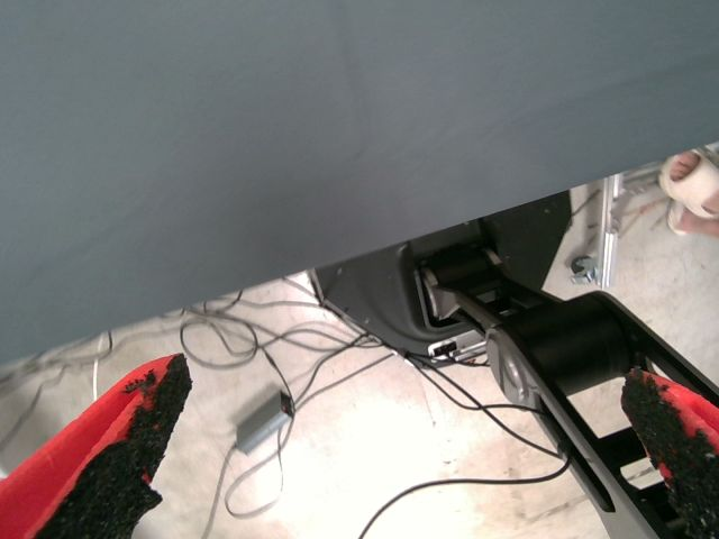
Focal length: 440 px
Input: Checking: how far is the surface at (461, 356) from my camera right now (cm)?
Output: The distance from the camera to the surface at (461, 356) is 115.9 centimetres.
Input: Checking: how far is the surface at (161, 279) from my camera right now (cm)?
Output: Looking through the camera, the surface at (161, 279) is about 28.2 centimetres away.
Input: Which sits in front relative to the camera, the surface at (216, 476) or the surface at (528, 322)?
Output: Comparing the surface at (216, 476) and the surface at (528, 322), the smaller distance from the camera belongs to the surface at (528, 322).
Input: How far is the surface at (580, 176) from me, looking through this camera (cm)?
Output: The surface at (580, 176) lies at roughly 31.8 centimetres from the camera.
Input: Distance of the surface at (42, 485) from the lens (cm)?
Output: From the lens, the surface at (42, 485) is about 6.5 centimetres away.
